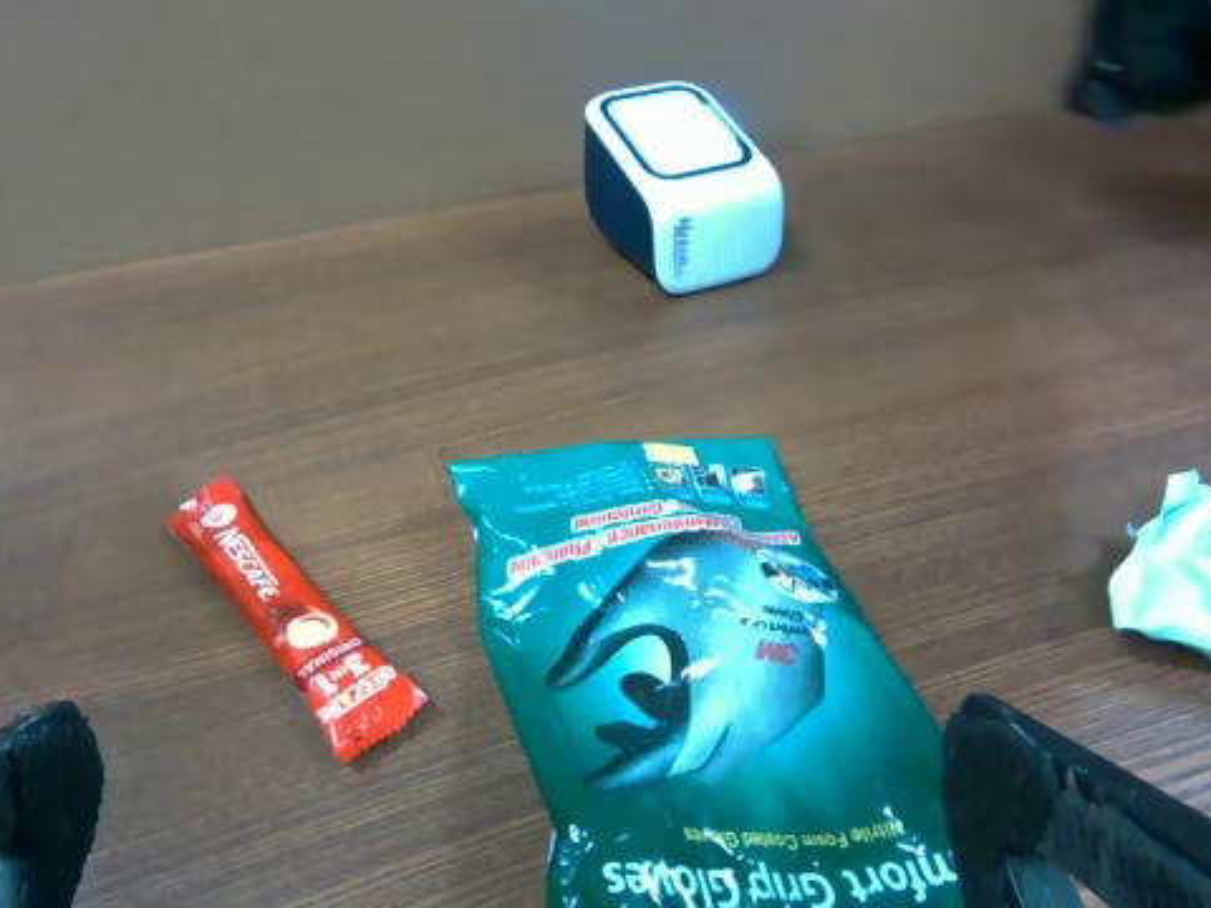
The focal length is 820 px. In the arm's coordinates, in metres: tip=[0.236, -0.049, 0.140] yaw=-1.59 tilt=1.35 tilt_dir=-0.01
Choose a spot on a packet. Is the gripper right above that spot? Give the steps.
Packet: pixel (727, 730)
Spot straight below the gripper: below the image
Gap right in the image ≈ 0.054 m
Gap up in the image ≈ 0.085 m
Image right, in the arm's axes = (cos(yaw), sin(yaw)) = (cos(-1.59), sin(-1.59)) = (-0.019, -1.000)
Image up, in the arm's axes = (-sin(yaw), cos(yaw)) = (1.000, -0.019)
Move = gap right × image right + gap up × image up = 0.054 × (-0.019, -1.000) + 0.085 × (1.000, -0.019) = (0.084, -0.056) m
Goal = tip + move = (0.236, -0.049) + (0.084, -0.056) = (0.320, -0.105) m
Distance to move = √(0.084² + (-0.056)²) = 0.101 m
Lined up (within 0.02 m)? 0.101 ≥ 0.02, so no
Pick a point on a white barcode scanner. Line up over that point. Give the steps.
White barcode scanner: pixel (682, 180)
Spot straight below the gripper: below the image
Gap right in the image ≈ 0.085 m
Gap up in the image ≈ 0.410 m
Image right, in the arm's axes = (cos(yaw), sin(yaw)) = (cos(-1.59), sin(-1.59)) = (-0.019, -1.000)
Image up, in the arm's axes = (-sin(yaw), cos(yaw)) = (1.000, -0.019)
Move = gap right × image right + gap up × image up = 0.085 × (-0.019, -1.000) + 0.410 × (1.000, -0.019) = (0.408, -0.093) m
Goal = tip + move = (0.236, -0.049) + (0.408, -0.093) = (0.644, -0.142) m
Distance to move = √(0.408² + (-0.093)²) = 0.418 m
Lined up to begin with (within 0.02 m)? 0.418 ≥ 0.02, so no
